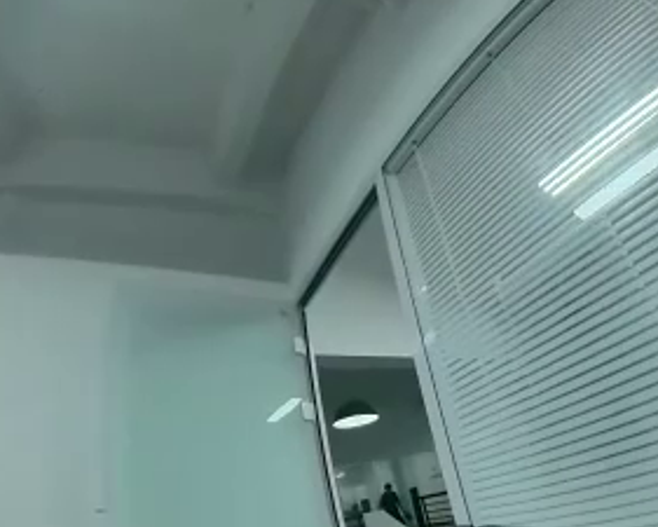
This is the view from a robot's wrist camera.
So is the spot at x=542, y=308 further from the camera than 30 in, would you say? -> Nope.
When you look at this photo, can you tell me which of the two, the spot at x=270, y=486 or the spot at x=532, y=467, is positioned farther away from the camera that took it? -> The spot at x=270, y=486.
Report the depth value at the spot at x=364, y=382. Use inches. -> Roughly 96.5 in.
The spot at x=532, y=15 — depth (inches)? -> Roughly 30.4 in.
